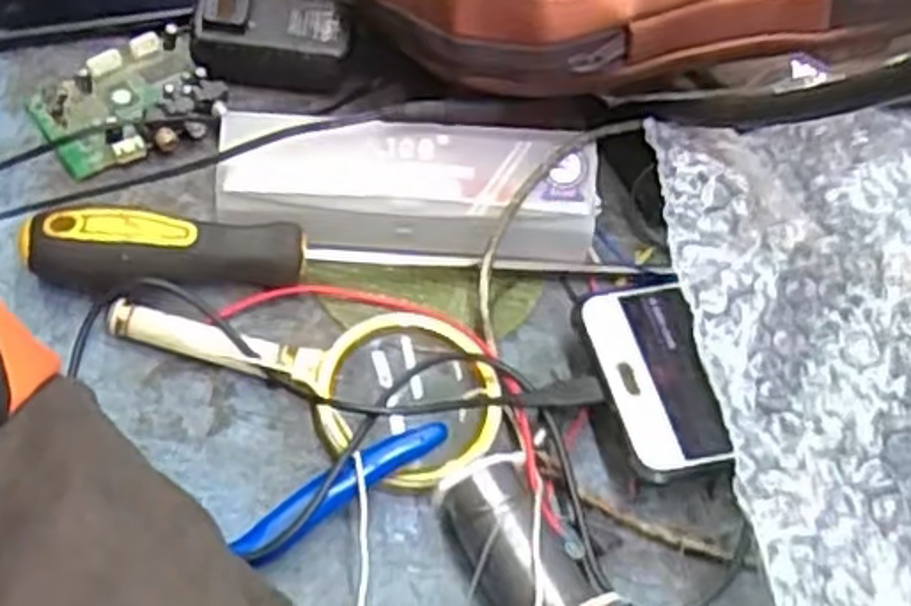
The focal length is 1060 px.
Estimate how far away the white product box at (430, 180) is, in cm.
43.6
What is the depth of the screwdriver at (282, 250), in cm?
41.8
